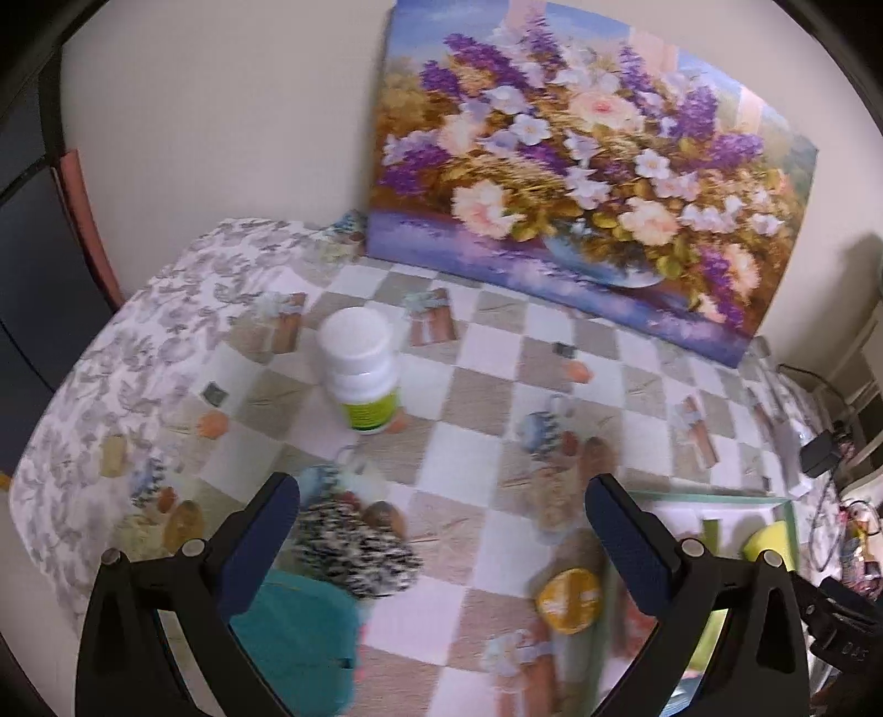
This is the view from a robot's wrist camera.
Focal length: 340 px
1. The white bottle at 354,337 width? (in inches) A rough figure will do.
roughly 2 inches
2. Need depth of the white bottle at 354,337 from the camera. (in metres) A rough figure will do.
roughly 0.22 metres
